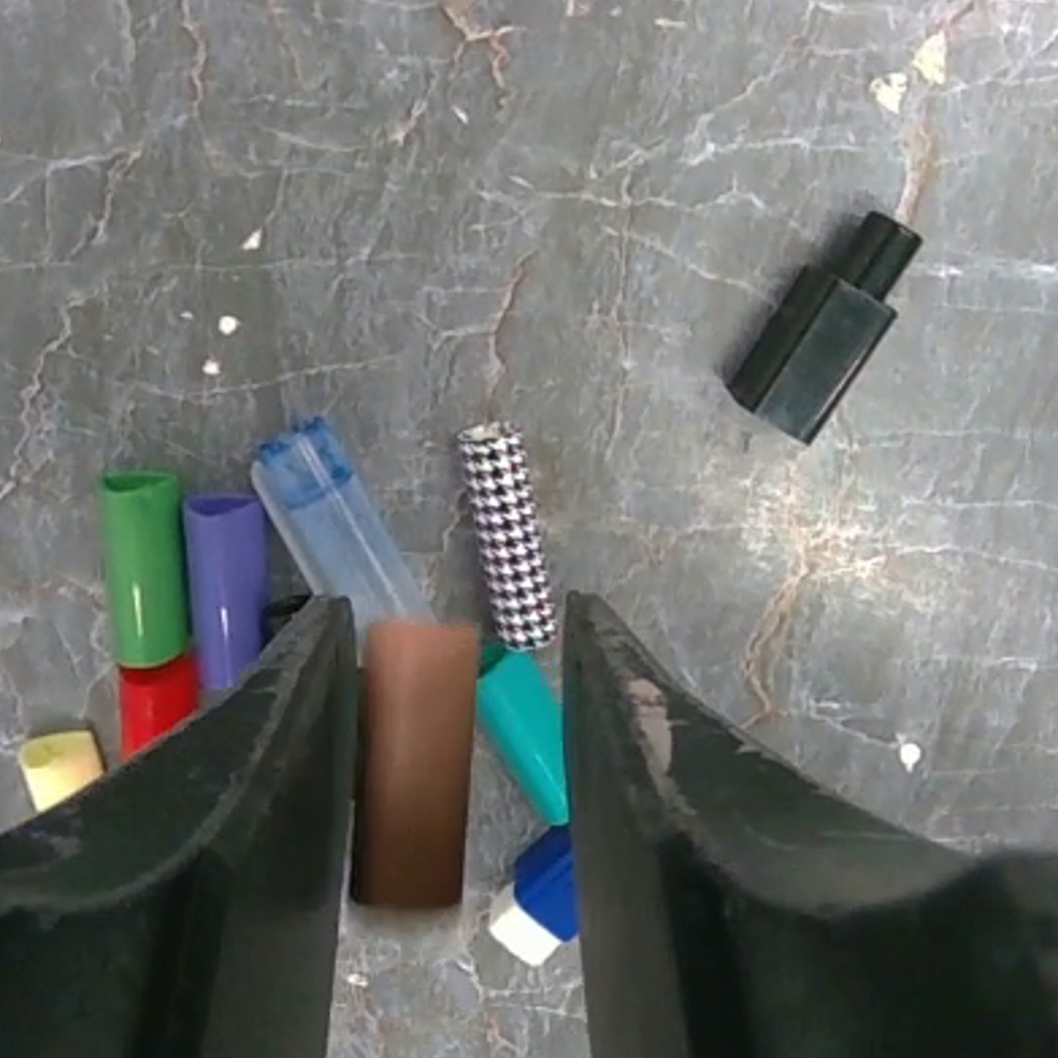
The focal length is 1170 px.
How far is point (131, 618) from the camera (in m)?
0.186
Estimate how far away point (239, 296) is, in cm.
18.1
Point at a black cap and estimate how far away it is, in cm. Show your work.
Position in the image: (823, 328)
Edge pixels: (764, 420), (896, 222)
Span in pixels = sqrt((896 - 764)**2 + (420 - 222)**2) = 238 px
Actual span ~ 3.3 cm
Distance from the camera = focal length * actual span / span in pixels = 1170 * 3.3 / 238 = 16.2 cm
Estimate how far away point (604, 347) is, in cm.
18.0
